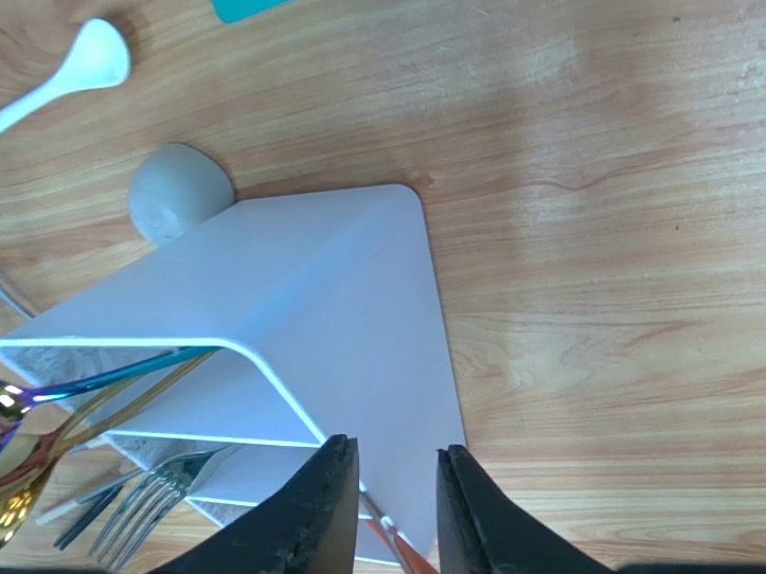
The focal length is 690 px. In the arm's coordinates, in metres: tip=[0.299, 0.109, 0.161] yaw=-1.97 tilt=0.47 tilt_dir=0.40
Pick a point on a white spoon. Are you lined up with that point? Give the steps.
White spoon: pixel (96, 60)
Where the gripper would land: (527, 224)
Offset right in the image ≈ -0.185 m
Offset up in the image ≈ 0.054 m
Image right, in the arm's axes = (cos(yaw), sin(yaw)) = (cos(-1.97), sin(-1.97)) = (-0.389, -0.921)
Image up, in the arm's axes = (-sin(yaw), cos(yaw)) = (0.921, -0.389)
Move = offset right * image right + offset up * image up = -0.185 * (-0.389, -0.921) + 0.054 * (0.921, -0.389) = (0.122, 0.149) m
Target = tip + move = (0.299, 0.109) + (0.122, 0.149) = (0.421, 0.258) m
Distance to move = sqrt(0.122^2 + 0.149^2) = 0.193 m
Lined up (within 0.02 m)? 0.193 >= 0.02, so no
